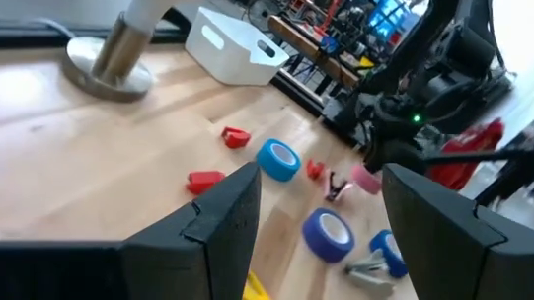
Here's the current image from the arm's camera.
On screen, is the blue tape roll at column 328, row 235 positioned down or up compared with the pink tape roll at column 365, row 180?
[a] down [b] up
[a] down
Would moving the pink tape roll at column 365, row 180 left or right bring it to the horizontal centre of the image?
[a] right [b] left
[b] left
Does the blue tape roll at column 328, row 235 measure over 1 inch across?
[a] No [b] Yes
[b] Yes
